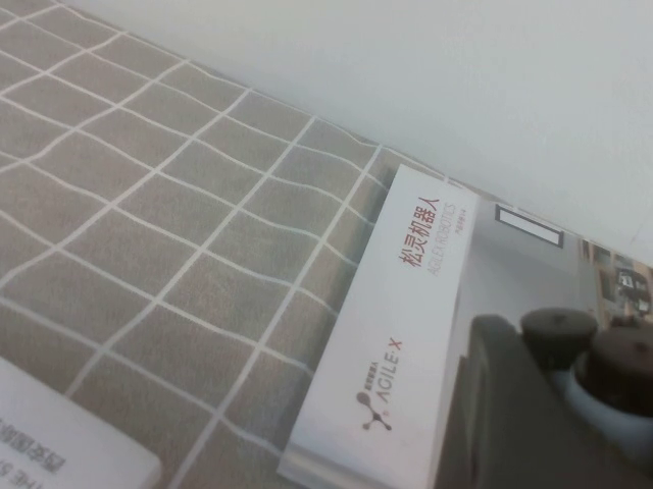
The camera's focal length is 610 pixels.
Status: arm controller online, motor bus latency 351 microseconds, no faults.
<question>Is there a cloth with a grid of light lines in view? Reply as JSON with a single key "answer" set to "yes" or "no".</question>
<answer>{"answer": "yes"}</answer>
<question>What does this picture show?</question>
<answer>A white AgileX Robotics booklet lies on a grey checked cloth against a pale wall, with part of a dark gripper at the lower right and the corner of another white item at the lower left.</answer>
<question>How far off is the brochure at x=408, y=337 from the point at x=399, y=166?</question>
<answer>5.6 inches</answer>
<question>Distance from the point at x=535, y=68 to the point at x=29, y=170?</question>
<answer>10.9 inches</answer>
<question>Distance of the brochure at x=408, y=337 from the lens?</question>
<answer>10.7 inches</answer>
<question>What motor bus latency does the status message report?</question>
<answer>351 microseconds</answer>
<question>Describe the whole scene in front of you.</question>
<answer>You are looking at a surface covered by a grey-brown cloth with a white grid pattern, with a plain pale wall behind it. A mostly white booklet with Chinese and English printing lies on the cloth, partly hidden by the dark gripper at the lower right. Another white item with grey lettering pokes in at the lower left corner.</answer>
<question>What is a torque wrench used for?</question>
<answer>It is used to tighten a bolt or nut to a specific torque.</answer>
